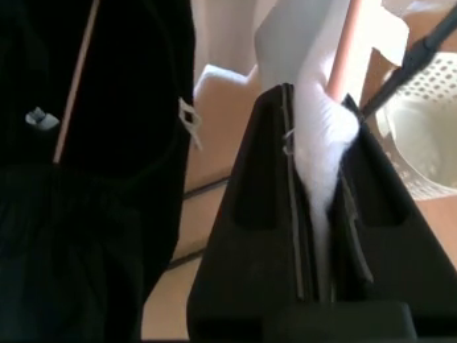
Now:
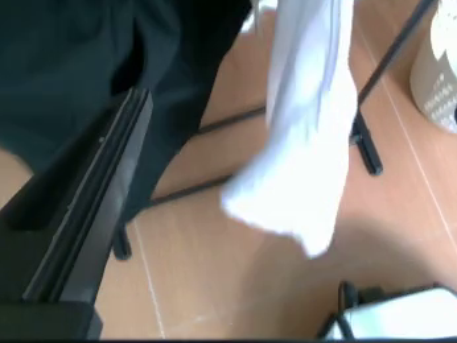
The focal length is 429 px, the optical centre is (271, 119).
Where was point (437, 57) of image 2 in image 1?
[384, 135]
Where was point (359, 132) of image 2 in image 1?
hidden
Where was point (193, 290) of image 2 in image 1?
out of view
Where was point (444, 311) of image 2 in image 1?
out of view
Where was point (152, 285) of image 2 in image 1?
out of view
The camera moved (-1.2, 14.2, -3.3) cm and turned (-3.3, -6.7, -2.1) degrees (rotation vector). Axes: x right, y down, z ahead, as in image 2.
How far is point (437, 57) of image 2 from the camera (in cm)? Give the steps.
In image 1: (384, 135)
Lens distortion: small
Corrected for the turn = (384, 135) rotated by (3.3, 6.7, 2.1) degrees = (439, 116)
Parallax in y = 116 - 57 = 59 px
Pixels from centre = 116 - 119 = -3 px
Depth = (focal length * move down - pixels from centre * move ahead) / parallax = (429 * 14.2 - (-3) * (-3.3)) / 59 = (6091.8 - 9.9) / 59 = 6081.9 / 59 = 103.1 cm
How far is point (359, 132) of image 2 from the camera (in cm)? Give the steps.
In image 1: hidden, so can't triangulate
Estimated depth: about 124.8 cm
